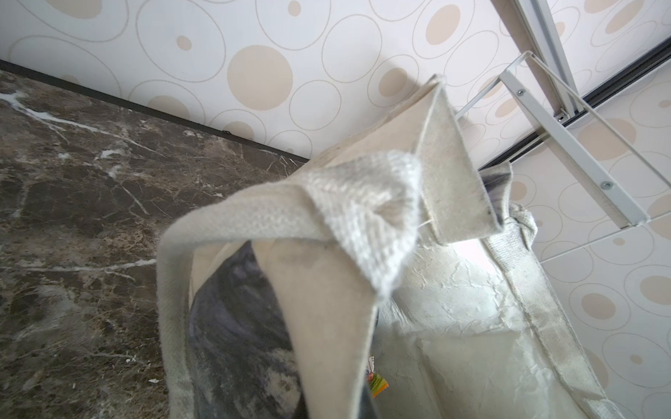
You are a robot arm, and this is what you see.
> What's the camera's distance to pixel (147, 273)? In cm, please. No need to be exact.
25 centimetres
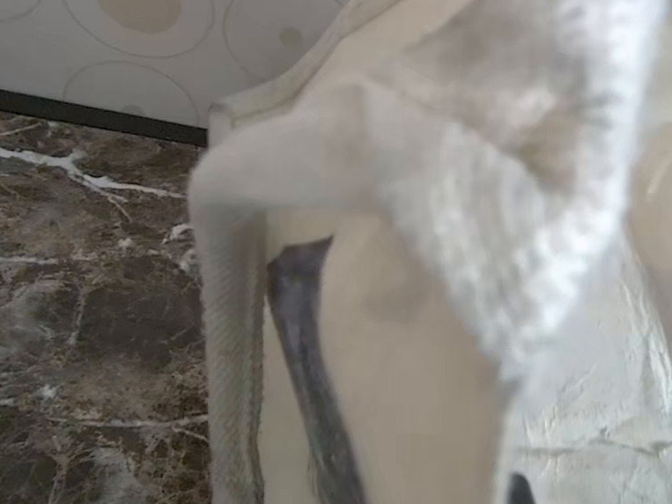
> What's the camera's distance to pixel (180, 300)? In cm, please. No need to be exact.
47 centimetres
